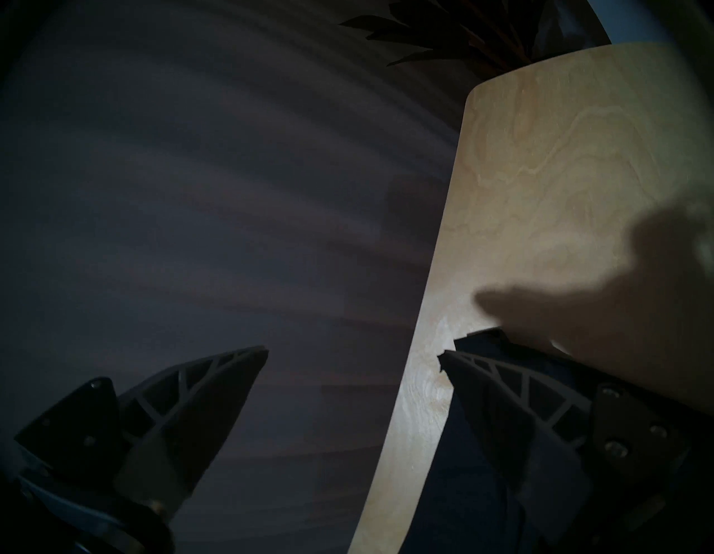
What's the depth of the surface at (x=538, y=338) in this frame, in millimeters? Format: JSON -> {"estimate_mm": 190}
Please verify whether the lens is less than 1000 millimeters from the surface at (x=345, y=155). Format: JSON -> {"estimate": true}
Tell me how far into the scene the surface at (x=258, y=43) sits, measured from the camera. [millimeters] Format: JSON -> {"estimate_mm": 597}
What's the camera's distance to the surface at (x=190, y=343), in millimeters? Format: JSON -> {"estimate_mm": 647}
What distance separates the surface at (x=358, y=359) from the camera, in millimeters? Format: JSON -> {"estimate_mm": 910}
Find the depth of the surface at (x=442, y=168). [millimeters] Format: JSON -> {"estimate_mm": 957}
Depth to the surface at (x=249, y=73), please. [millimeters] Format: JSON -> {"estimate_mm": 603}
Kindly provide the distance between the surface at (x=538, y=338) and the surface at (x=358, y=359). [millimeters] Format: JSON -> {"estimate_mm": 768}
